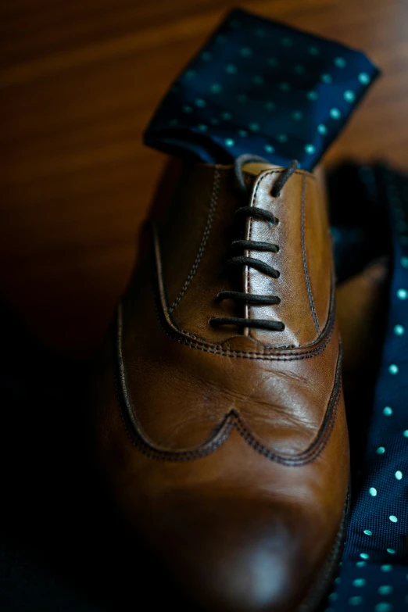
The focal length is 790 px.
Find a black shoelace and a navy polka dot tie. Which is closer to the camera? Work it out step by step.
Black shoelace: pixel (254, 247), depth ≈ 30.4 cm
Navy polka dot tie: pixel (260, 95), depth ≈ 37.6 cm
Compare the depths: 30.4 < 37.6
Answer: black shoelace
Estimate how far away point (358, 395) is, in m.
0.34
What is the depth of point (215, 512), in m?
0.26
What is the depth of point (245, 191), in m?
0.32
